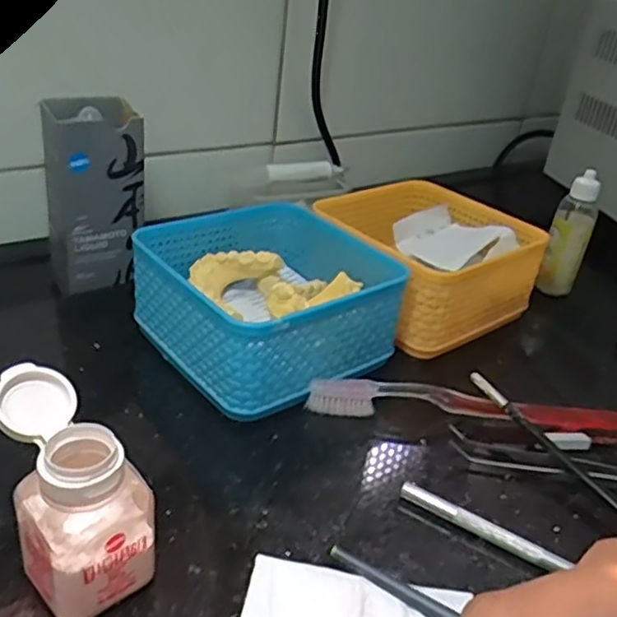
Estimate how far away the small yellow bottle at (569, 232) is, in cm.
56.3
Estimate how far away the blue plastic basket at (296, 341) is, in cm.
41.9
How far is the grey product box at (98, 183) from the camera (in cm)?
45.8
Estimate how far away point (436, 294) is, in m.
0.458
